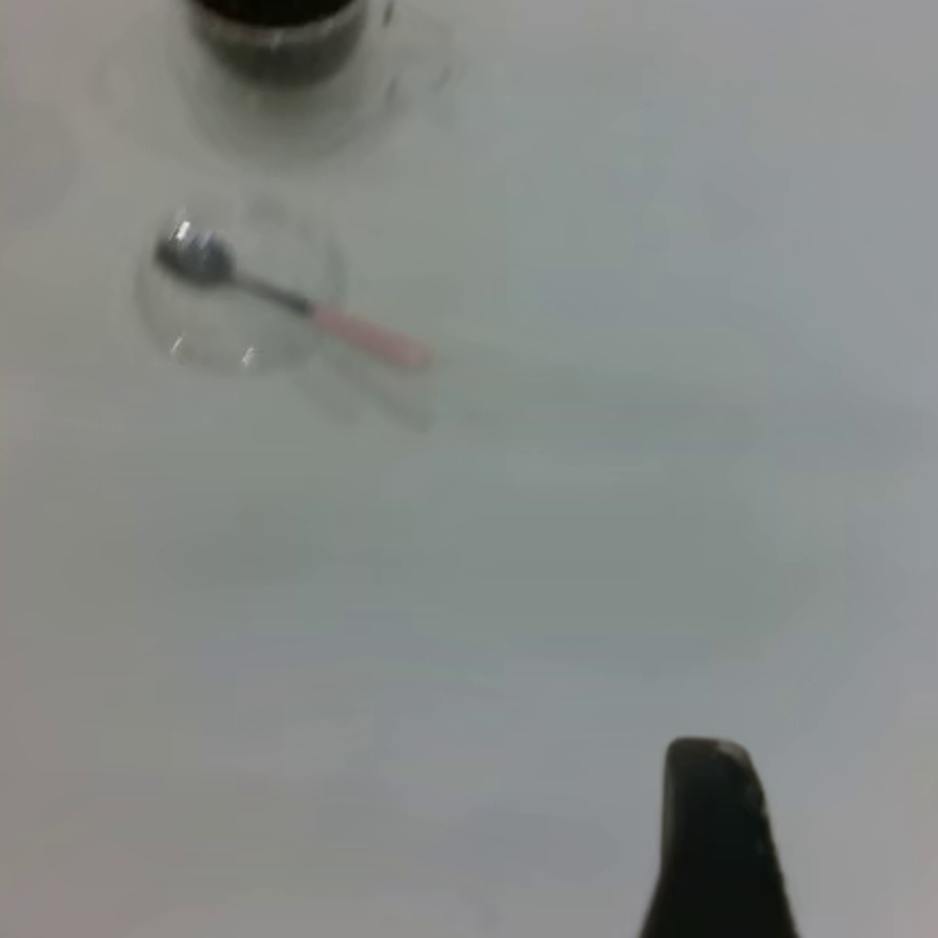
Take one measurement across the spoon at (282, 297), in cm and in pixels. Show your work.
True span ≈ 13.2 cm
Edges: (160, 237), (425, 369)
Span in the image = √((425 − 160)² + (369 − 237)²) = 296 px
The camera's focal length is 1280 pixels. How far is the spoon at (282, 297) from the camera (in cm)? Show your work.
Distance from the camera = focal length × true span ÷ span in the image = 1280 × 13.2 ÷ 296 = 57.1 cm
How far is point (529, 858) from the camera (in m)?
0.457
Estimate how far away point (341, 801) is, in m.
0.462
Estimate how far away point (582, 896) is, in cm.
45.3
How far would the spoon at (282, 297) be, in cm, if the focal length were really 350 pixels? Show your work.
Distance from the camera = focal length × true span ÷ span in the image = 350 × 13.2 ÷ 296 = 15.6 cm
